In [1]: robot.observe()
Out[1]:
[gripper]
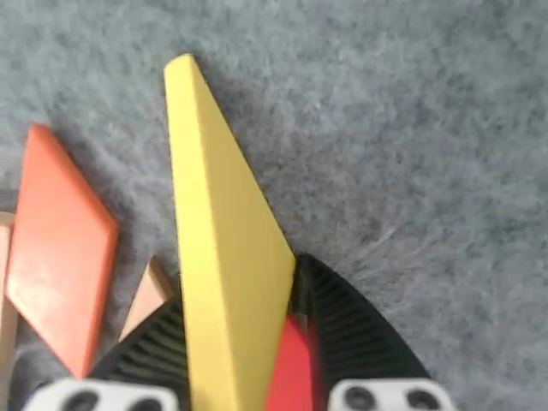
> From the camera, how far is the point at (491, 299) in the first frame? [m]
~0.129 metres
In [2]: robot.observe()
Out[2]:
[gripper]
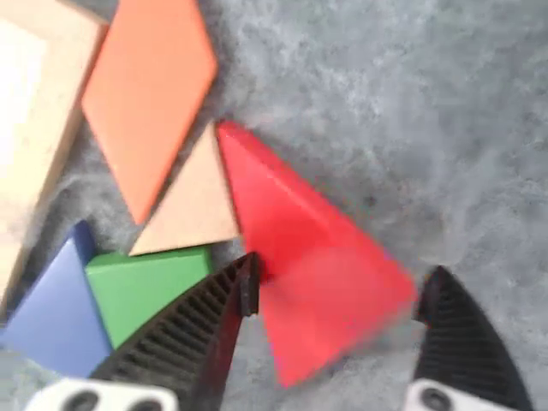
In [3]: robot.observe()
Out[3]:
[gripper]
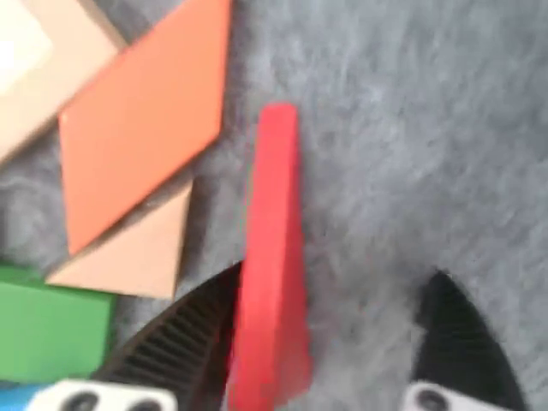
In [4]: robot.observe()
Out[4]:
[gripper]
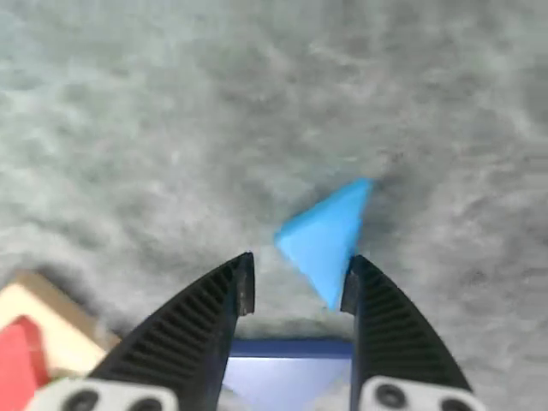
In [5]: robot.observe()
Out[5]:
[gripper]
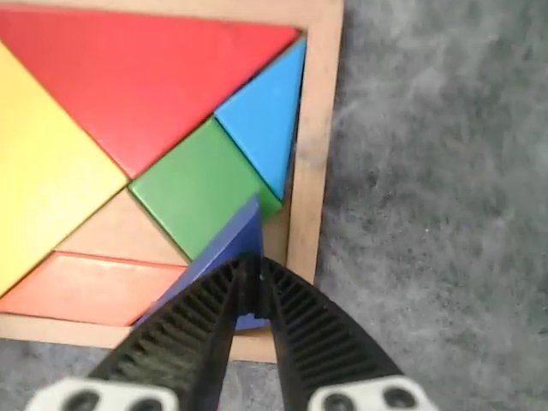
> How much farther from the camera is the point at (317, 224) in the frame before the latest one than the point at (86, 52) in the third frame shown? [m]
0.031 metres
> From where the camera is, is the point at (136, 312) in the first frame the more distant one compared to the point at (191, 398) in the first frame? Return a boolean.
True
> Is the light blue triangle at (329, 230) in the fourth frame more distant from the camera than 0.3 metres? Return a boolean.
False
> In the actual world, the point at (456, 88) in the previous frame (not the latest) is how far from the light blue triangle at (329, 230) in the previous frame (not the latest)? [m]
~0.051 metres
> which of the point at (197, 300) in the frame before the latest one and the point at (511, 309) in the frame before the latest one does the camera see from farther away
The point at (511, 309) in the frame before the latest one
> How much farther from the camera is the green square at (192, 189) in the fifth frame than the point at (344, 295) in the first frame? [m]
0.021 metres
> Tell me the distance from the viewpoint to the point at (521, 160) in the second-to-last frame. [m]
~0.112 metres
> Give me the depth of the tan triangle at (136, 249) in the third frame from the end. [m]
~0.101 metres
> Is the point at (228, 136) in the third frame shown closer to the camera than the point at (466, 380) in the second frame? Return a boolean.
False
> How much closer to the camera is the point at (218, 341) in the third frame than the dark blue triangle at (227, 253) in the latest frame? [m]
0.026 metres
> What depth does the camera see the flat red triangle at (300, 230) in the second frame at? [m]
~0.105 metres
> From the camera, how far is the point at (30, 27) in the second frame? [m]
~0.093 metres
